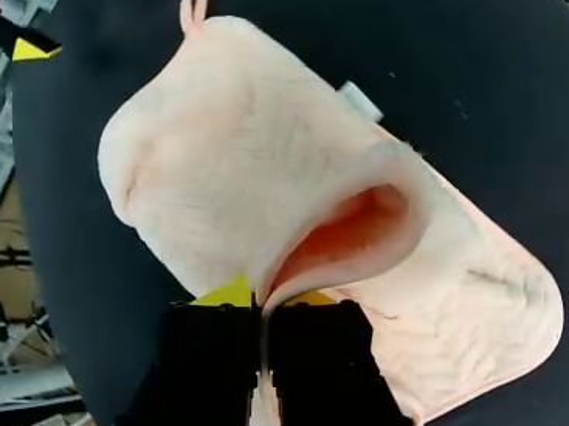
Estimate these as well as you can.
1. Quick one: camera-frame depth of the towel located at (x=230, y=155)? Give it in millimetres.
About 209 mm.
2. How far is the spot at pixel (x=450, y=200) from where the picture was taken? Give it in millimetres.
Somewhere near 180 mm.
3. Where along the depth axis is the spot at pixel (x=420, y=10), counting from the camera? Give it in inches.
Approximately 7.3 in.
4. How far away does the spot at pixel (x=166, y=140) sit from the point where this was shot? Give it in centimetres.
That's 20.4 cm.
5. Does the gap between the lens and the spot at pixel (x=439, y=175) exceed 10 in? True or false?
False.
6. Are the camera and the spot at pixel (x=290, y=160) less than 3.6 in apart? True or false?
False.
